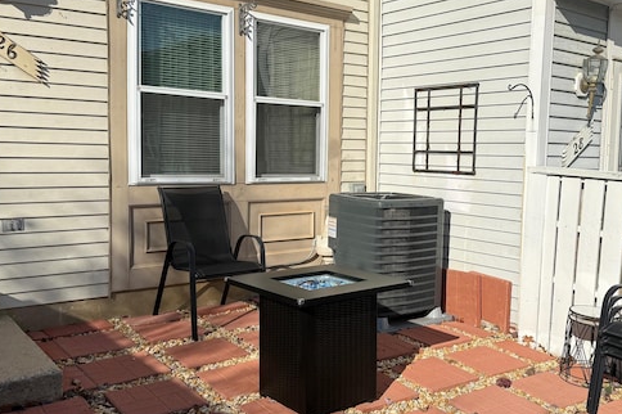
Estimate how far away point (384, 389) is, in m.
3.533
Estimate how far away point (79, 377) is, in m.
3.582
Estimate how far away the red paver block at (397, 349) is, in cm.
436.7
